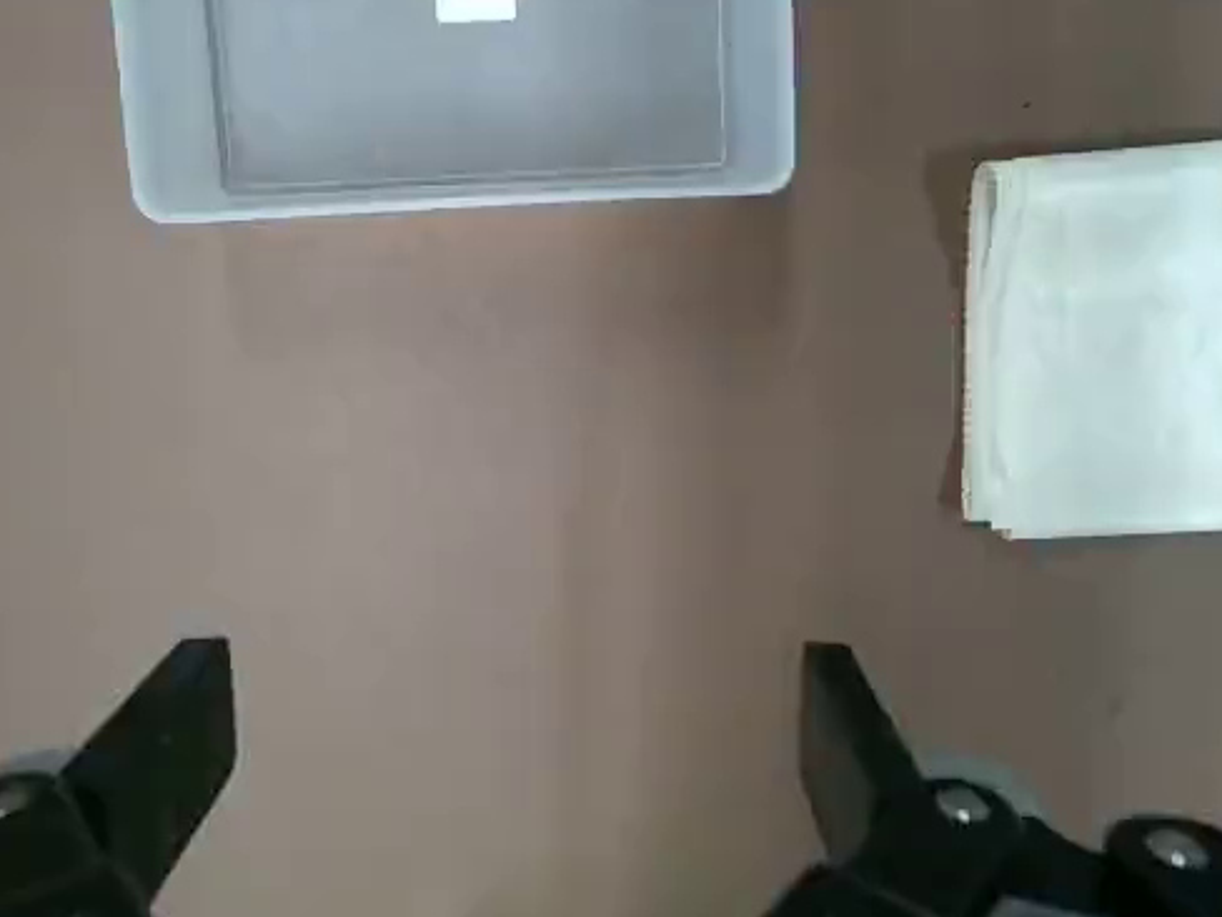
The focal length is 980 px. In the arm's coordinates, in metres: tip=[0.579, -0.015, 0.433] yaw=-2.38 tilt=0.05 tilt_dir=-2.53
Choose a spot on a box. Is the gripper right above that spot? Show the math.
Box: pixel (449, 176)
Going straight down, the gripper lands at: (539, 330)
Error right in the picture ~ -0.051 m
Error up in the picture ~ 0.091 m
Picture right, in the arm's axes = (cos(yaw), sin(yaw)) = (cos(-2.38), sin(-2.38)) = (-0.724, -0.690)
Picture up, in the arm's axes = (-sin(yaw), cos(yaw)) = (0.690, -0.724)
Move = error right * picture right + error up * picture up = -0.051 * (-0.724, -0.690) + 0.091 * (0.690, -0.724) = (0.100, -0.031) m
Goal = tip + move = (0.579, -0.015) + (0.100, -0.031) = (0.679, -0.046) m
Length of the move = sqrt(0.100**2 + (-0.031)**2) = 0.105 m
Lined up (within 0.02 m)? 0.105 >= 0.02, so no
